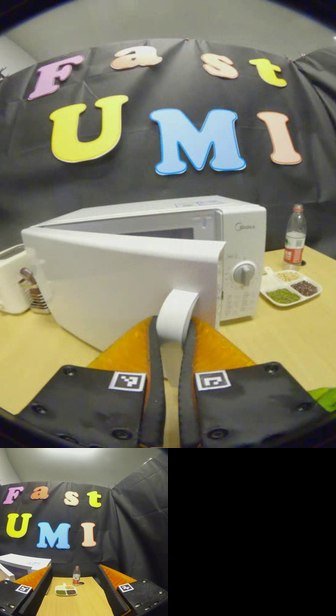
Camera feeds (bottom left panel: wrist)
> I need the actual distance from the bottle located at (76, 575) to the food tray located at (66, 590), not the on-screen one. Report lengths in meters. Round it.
Approx. 0.16 metres
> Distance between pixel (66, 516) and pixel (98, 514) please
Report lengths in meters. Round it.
Approx. 0.38 metres
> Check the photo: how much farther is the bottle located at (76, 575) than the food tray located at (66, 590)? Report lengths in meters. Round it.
Approx. 0.11 metres
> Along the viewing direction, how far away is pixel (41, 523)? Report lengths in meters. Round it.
Approx. 0.82 metres
